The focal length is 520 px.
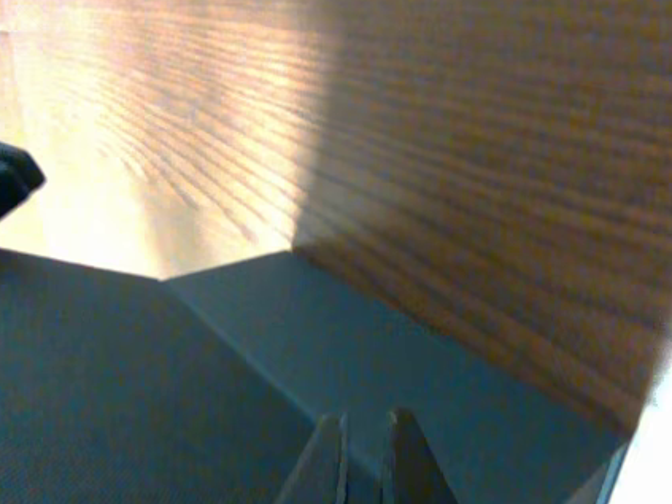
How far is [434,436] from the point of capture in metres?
0.17

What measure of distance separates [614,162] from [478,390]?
0.10 m

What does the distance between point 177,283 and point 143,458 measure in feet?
0.41

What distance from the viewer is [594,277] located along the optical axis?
0.573ft

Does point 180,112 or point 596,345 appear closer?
point 596,345

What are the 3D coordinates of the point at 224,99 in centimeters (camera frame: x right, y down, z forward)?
(-7.2, -10.0, 34.0)

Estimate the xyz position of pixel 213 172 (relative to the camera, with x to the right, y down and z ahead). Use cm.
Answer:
(-8.7, -5.7, 37.3)

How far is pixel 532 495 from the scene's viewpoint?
150 mm

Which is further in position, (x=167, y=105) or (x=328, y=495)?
(x=167, y=105)

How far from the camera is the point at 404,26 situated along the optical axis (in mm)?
216

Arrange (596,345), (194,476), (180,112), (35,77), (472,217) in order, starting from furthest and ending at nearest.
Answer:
1. (35,77)
2. (180,112)
3. (472,217)
4. (596,345)
5. (194,476)

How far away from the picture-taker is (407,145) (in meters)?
0.23

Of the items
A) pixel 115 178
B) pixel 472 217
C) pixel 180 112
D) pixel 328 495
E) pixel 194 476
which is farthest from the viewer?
pixel 115 178

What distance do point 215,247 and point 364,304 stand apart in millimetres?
176

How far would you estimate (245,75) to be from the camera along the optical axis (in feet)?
1.03

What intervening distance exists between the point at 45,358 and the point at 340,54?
180mm

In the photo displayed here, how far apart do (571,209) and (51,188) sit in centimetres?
79.9

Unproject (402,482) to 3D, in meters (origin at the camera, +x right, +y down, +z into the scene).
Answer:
(0.009, 0.031, 0.068)

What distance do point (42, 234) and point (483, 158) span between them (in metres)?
0.92

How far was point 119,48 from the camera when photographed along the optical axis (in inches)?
18.00

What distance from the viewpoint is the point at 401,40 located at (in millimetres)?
219

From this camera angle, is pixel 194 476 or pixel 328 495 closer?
pixel 328 495

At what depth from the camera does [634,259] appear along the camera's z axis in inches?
6.46
